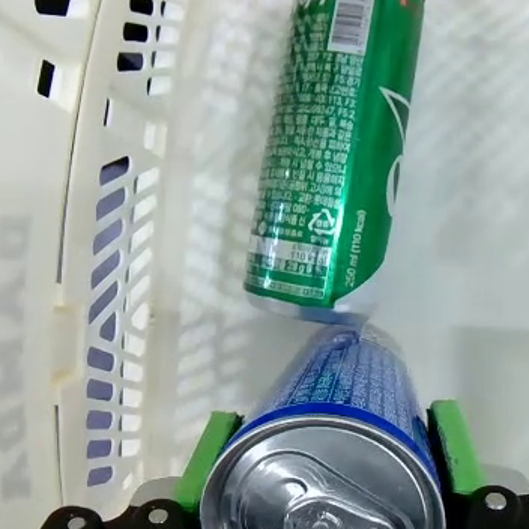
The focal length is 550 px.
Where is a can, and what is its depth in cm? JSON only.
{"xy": [341, 111], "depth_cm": 17.1}
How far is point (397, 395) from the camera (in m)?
0.139
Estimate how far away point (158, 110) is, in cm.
20.4
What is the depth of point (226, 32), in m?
0.226
